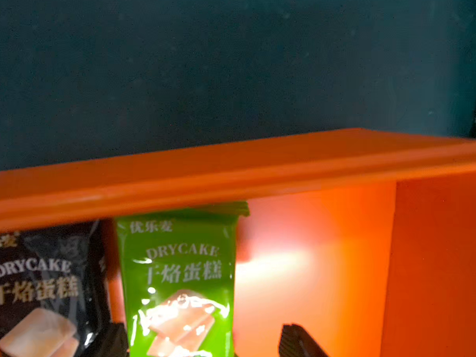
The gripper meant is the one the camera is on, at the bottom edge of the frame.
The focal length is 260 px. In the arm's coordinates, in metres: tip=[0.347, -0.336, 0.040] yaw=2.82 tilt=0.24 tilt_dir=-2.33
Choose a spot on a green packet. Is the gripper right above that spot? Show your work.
Green packet: pixel (180, 289)
Going straight down, the gripper lands at: (202, 322)
Error right in the picture: about -0.009 m
Error up in the picture: about 0.014 m
Picture right, in the arm's axes = (cos(yaw), sin(yaw)) = (cos(2.82), sin(2.82)) = (-0.949, 0.316)
Picture up, in the arm's axes = (-sin(yaw), cos(yaw)) = (-0.316, -0.949)
Move = error right * picture right + error up * picture up = -0.009 * (-0.949, 0.316) + 0.014 * (-0.316, -0.949) = (0.004, -0.016) m
Goal = tip + move = (0.347, -0.336) + (0.004, -0.016) = (0.351, -0.352) m
Distance to move = sqrt(0.004^2 + (-0.016)^2) = 0.016 m
Lined up (within 0.02 m)? 0.016 < 0.02, so yes
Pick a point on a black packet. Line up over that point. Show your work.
Black packet: pixel (40, 309)
Going straight down, the gripper lands at: (202, 322)
Error right in the picture: about -0.060 m
Error up in the picture: about 0.009 m
Picture right, in the arm's axes = (cos(yaw), sin(yaw)) = (cos(2.82), sin(2.82)) = (-0.949, 0.316)
Picture up, in the arm's axes = (-sin(yaw), cos(yaw)) = (-0.316, -0.949)
Move = error right * picture right + error up * picture up = -0.060 * (-0.949, 0.316) + 0.009 * (-0.316, -0.949) = (0.054, -0.028) m
Goal = tip + move = (0.347, -0.336) + (0.054, -0.028) = (0.401, -0.364) m
Distance to move = sqrt(0.054^2 + (-0.028)^2) = 0.061 m
Lined up before moving (within 0.02 m)? 0.061 >= 0.02, so no
